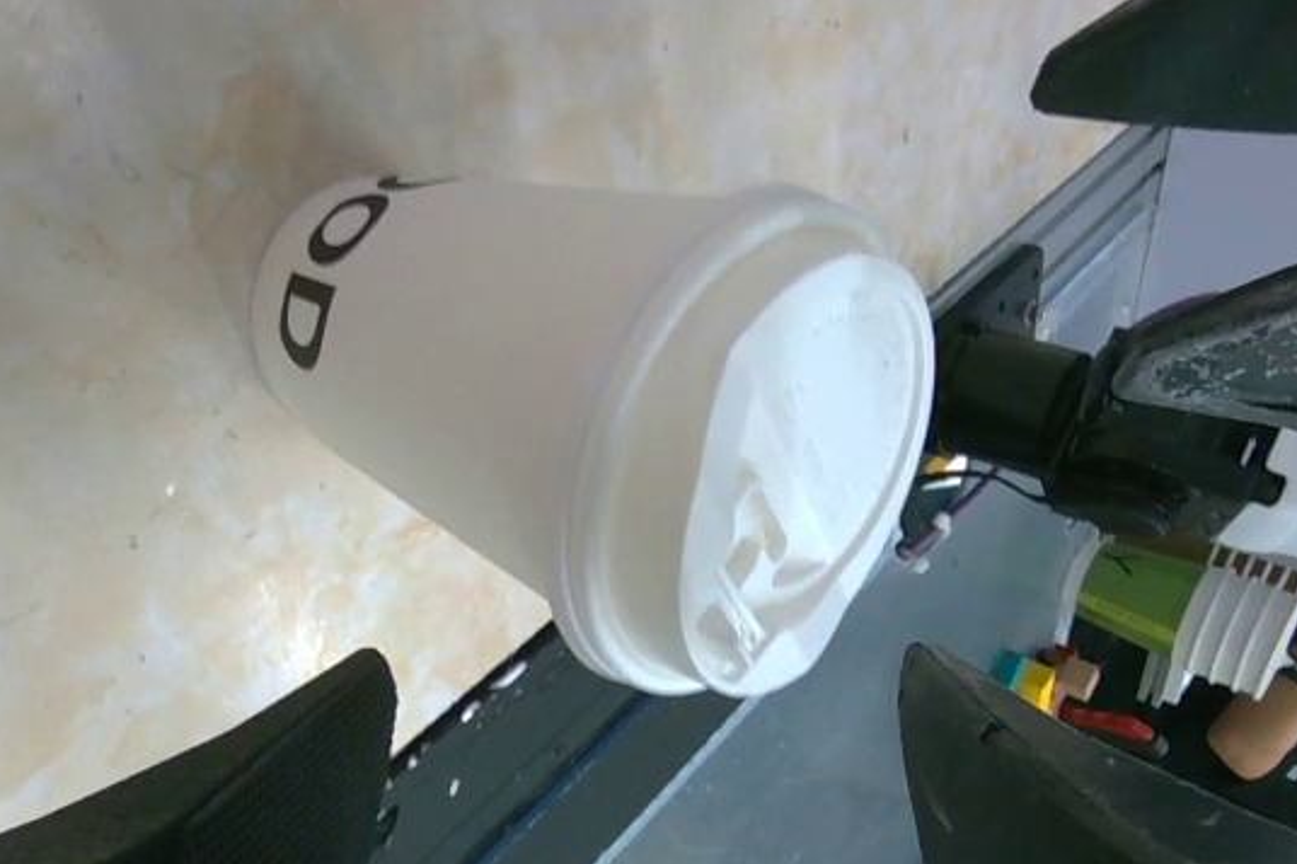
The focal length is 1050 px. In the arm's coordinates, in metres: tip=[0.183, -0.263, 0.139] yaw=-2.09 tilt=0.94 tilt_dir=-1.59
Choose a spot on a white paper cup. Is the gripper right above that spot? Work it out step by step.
White paper cup: at (618, 371)
Going straight down, the gripper lands at: (180, 448)
Offset right in the image ≈ 0.015 m
Offset up in the image ≈ 0.037 m
Image right, in the arm's axes = (cos(yaw), sin(yaw)) = (cos(-2.09), sin(-2.09)) = (-0.496, -0.868)
Image up, in the arm's axes = (-sin(yaw), cos(yaw)) = (0.868, -0.496)
Move = offset right · image right + offset up · image up = 0.015 · (-0.496, -0.868) + 0.037 · (0.868, -0.496) = (0.025, -0.031) m
Target = tip + move = (0.183, -0.263) + (0.025, -0.031) = (0.208, -0.294) m
Distance to move = √(0.025² + (-0.031)²) = 0.040 m
Lined up (within 0.02 m)? 0.040 ≥ 0.02, so no
